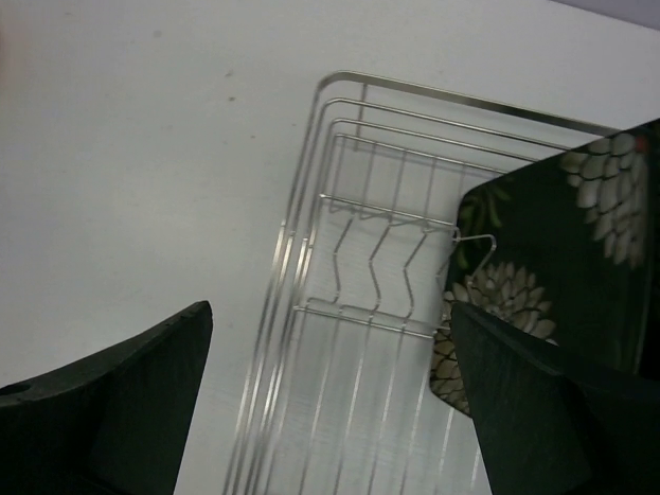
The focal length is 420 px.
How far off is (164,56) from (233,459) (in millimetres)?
410

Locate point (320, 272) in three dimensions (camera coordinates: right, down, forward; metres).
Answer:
(-0.009, 0.025, 0.411)

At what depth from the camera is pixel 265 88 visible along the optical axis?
43.3 cm

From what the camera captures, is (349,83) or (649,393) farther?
(349,83)

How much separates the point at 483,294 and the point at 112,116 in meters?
0.400

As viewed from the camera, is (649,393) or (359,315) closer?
(649,393)

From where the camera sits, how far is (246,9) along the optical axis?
0.443 metres

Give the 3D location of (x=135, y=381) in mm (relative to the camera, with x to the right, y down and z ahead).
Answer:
(-43, 30, 93)

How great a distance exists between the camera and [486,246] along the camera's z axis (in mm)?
346

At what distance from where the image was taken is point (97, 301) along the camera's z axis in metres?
0.406

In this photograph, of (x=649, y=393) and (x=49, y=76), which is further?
(x=49, y=76)

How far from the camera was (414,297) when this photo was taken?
16.03 inches

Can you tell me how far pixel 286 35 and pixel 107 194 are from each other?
0.813 ft

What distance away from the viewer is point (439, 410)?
1.294 ft

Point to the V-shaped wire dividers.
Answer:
(373,266)

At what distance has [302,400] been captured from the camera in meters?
0.396

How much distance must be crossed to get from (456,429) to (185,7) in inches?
20.13

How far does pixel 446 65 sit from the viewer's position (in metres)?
0.439
